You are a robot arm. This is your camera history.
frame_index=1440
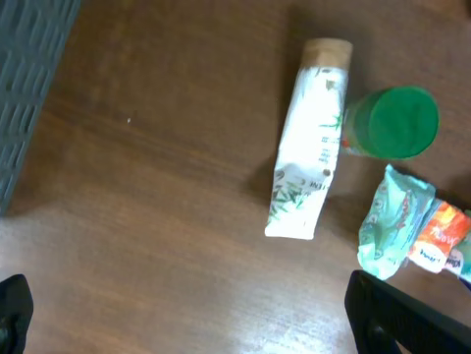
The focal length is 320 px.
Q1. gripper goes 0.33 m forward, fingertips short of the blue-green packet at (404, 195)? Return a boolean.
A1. false

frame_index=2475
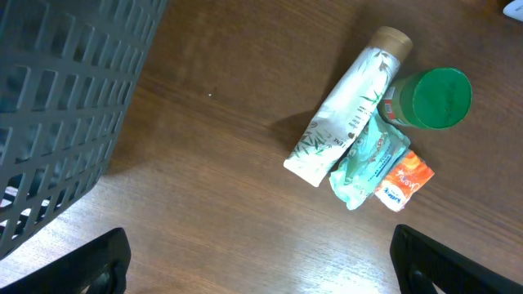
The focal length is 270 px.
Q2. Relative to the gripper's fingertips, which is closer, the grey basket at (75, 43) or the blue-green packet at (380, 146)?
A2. the grey basket

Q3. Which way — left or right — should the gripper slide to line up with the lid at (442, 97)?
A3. right

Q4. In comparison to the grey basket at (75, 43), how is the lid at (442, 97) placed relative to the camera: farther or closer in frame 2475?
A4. farther

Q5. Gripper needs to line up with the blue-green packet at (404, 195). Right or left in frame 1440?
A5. right

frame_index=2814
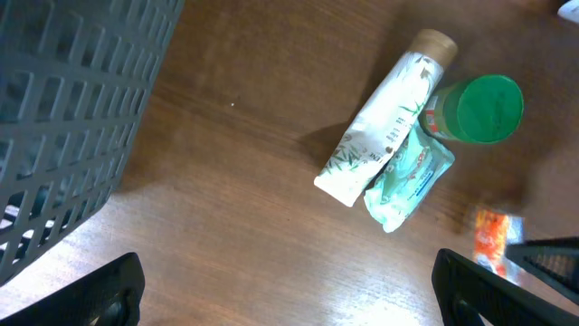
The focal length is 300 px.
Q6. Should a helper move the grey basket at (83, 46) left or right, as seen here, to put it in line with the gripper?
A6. right

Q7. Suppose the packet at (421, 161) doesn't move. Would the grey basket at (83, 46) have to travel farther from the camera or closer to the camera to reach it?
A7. farther

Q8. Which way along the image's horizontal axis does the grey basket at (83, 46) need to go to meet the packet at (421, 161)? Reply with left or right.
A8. right

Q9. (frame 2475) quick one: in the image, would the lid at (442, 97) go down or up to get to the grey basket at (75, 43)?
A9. up

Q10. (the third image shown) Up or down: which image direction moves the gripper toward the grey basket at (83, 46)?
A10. up

